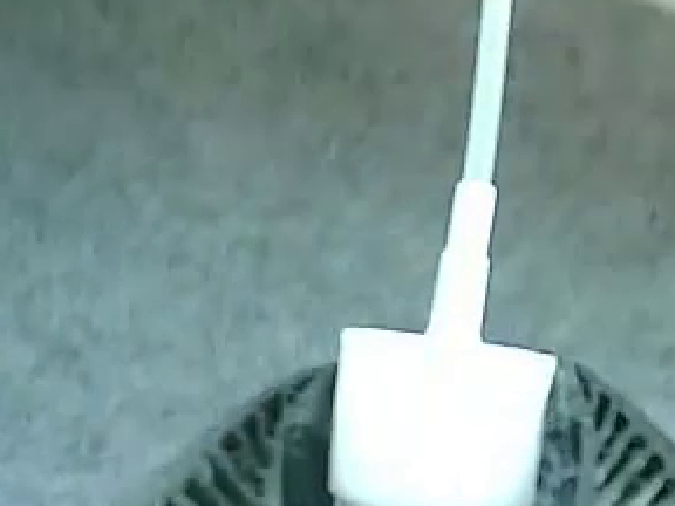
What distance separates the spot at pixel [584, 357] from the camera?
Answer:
Looks like 34.3 cm.
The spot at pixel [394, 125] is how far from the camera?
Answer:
Its depth is about 36.7 cm.
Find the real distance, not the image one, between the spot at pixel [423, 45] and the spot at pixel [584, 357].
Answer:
12.6 cm
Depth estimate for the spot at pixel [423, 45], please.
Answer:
That's 37.9 cm.
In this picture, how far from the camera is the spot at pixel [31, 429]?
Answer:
That's 32.2 cm.
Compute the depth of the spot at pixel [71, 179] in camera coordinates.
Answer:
I'd estimate 35.0 cm.
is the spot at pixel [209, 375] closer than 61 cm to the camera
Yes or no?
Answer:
Yes.
